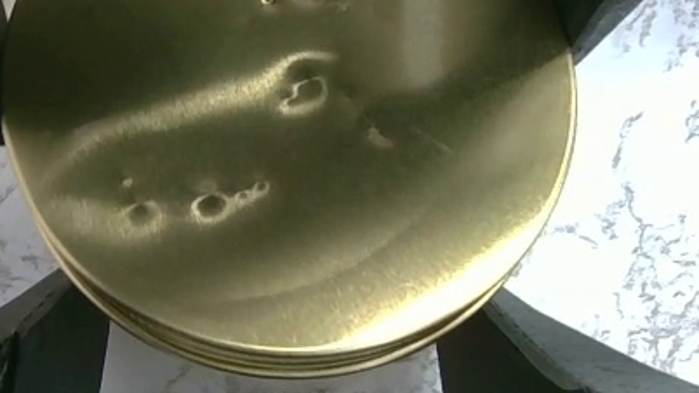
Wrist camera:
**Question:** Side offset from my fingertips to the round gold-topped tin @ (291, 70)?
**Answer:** 0.3cm right

